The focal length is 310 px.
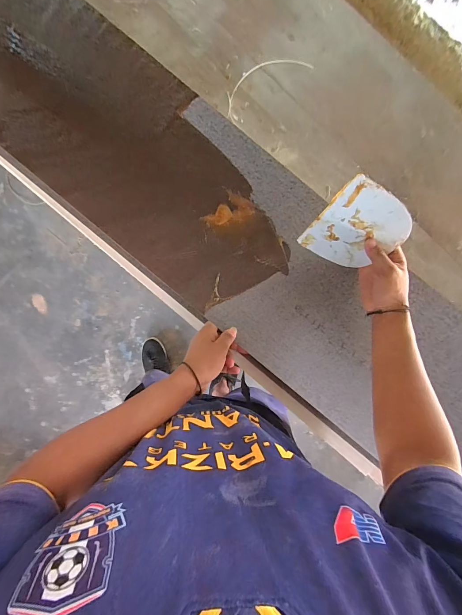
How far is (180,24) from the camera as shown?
0.600 meters

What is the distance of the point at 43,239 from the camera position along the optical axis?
1345 mm

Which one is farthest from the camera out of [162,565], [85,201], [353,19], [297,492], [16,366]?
[16,366]

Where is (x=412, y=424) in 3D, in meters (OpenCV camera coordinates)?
(0.232, 0.151, 0.388)

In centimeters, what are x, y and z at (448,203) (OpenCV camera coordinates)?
(40.8, -19.3, 58.8)

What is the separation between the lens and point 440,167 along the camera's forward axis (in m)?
0.590

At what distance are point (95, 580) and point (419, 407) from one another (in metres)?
0.391

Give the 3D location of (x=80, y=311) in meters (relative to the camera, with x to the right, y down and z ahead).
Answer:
(-0.664, 0.021, 1.372)

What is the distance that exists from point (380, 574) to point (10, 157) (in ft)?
2.332

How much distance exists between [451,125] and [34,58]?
0.759m

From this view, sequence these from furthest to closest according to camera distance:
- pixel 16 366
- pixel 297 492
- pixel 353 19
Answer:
pixel 16 366, pixel 353 19, pixel 297 492

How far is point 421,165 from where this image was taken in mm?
591

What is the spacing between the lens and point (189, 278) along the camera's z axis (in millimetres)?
526

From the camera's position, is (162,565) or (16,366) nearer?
(162,565)

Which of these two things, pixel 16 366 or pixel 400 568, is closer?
pixel 400 568

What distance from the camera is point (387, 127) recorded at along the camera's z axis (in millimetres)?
586

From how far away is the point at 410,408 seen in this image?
1.303 ft

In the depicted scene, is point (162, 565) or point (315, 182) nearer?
point (162, 565)

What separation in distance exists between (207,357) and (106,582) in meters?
0.295

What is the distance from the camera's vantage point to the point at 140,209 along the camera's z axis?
22.02 inches

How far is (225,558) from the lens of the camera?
0.618 ft

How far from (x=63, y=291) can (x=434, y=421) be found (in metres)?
1.413

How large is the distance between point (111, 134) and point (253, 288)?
1.228 feet
